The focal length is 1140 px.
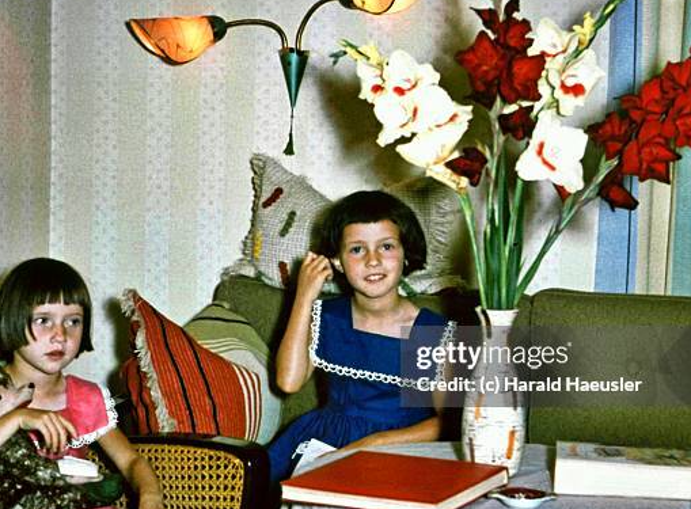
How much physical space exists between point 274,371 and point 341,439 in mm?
350

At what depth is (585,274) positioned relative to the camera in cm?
302

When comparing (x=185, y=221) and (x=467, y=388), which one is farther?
(x=185, y=221)

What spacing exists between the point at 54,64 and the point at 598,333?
5.86 feet

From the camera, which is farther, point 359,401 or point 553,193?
point 553,193

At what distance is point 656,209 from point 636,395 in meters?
0.58

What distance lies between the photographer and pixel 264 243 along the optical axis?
117 inches

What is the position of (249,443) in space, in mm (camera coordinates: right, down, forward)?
(-180, 353, 2117)

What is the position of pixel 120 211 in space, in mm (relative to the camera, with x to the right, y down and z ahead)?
(-667, -129, 3352)

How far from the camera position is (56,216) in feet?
11.1

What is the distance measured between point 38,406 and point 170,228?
4.38ft

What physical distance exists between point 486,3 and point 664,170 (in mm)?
1381

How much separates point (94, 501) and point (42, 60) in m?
1.73

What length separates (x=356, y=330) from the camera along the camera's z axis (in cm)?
254

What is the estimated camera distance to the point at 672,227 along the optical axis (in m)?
2.87

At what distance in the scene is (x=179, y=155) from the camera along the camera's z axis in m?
3.30

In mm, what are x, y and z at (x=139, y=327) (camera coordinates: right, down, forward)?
(-447, 159, 2448)

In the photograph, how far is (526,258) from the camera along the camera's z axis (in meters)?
3.02

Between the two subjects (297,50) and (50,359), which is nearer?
(50,359)

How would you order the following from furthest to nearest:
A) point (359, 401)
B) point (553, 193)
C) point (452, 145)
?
point (553, 193) > point (359, 401) > point (452, 145)

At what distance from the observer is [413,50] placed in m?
3.10

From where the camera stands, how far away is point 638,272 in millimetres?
2939

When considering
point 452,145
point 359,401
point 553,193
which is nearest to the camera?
point 452,145
